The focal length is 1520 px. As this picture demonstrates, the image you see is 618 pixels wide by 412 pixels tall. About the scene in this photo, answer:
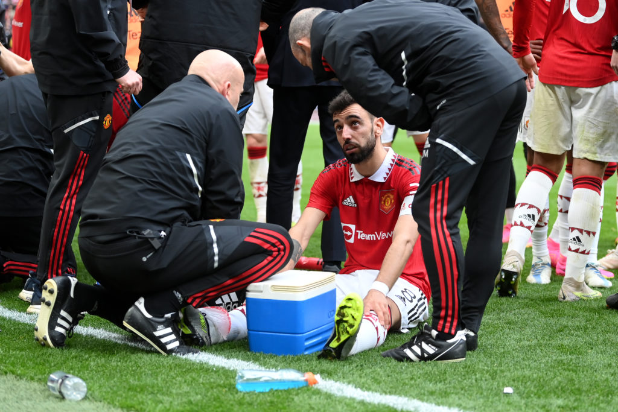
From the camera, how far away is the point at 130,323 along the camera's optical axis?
6383 millimetres

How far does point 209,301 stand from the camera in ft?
26.3

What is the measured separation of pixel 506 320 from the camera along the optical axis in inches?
313

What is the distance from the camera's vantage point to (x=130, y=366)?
602 centimetres

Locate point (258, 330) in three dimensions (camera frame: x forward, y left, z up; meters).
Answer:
(6.62, 0.22, -0.54)

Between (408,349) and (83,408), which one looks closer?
(83,408)

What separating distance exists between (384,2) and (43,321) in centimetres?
201

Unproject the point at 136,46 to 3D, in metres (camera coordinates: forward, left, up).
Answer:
(17.44, 1.98, 1.83)

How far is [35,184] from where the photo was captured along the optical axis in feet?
30.8

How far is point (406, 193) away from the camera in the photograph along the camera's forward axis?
7.85 m

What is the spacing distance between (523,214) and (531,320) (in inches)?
56.7

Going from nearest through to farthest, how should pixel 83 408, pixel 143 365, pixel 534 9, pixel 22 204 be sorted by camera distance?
pixel 83 408, pixel 143 365, pixel 22 204, pixel 534 9

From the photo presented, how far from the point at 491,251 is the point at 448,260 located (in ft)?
2.21

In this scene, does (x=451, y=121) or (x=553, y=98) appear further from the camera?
(x=553, y=98)

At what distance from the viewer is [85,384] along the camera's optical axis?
5.26m

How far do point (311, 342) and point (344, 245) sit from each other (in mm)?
3396

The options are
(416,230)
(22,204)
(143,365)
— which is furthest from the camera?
(22,204)

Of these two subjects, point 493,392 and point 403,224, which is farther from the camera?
point 403,224

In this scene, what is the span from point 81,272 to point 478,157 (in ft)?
16.1

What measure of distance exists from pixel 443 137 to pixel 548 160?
140 inches

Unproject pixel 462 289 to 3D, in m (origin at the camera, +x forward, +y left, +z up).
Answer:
(6.98, -0.71, -0.38)

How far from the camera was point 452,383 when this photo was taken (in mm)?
5629

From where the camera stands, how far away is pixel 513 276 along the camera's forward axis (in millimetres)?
9086
